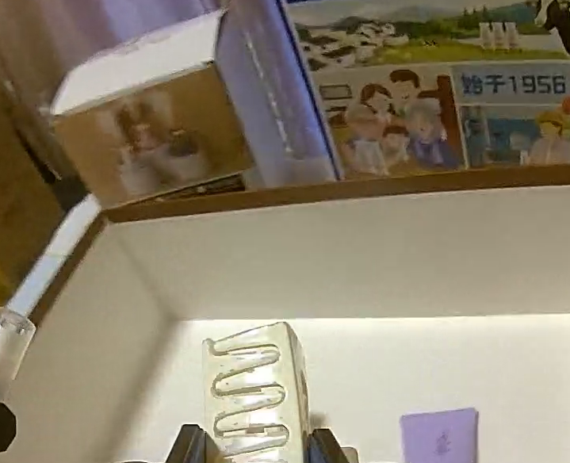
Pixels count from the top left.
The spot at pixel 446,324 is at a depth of 38.1cm.
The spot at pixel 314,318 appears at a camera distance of 42.1cm.
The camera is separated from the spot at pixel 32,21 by 150.4cm.
